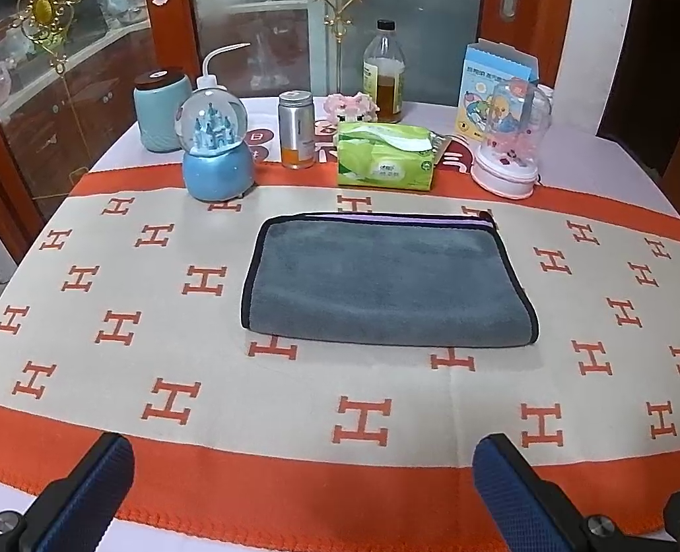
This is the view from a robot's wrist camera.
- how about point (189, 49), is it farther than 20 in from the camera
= yep
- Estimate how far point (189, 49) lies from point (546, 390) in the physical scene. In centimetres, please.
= 89.1
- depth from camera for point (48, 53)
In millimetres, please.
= 741
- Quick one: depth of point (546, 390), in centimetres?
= 36.0
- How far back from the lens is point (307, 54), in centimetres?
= 80.7
